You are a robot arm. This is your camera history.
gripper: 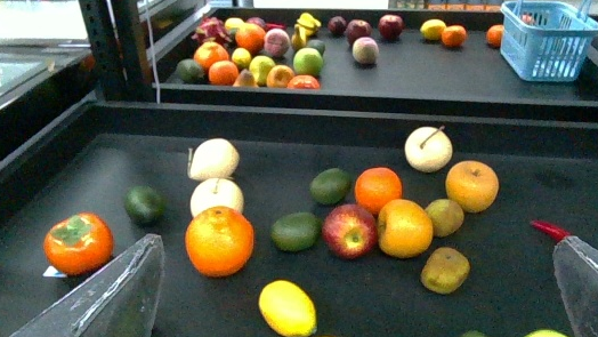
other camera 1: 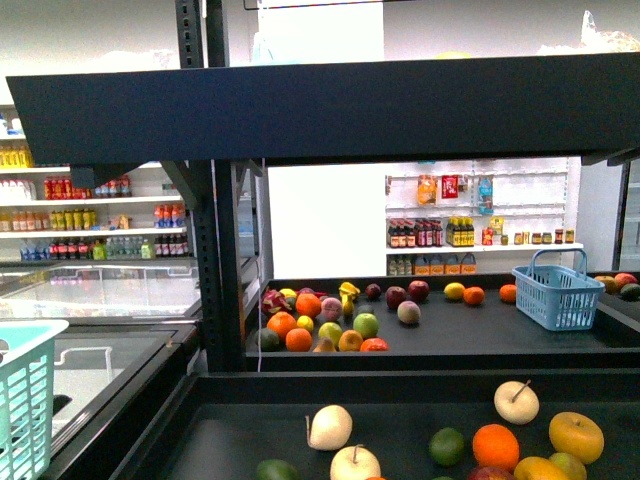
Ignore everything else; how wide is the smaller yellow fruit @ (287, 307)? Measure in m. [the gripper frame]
0.07
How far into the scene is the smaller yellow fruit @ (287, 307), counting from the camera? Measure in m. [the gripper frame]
0.57
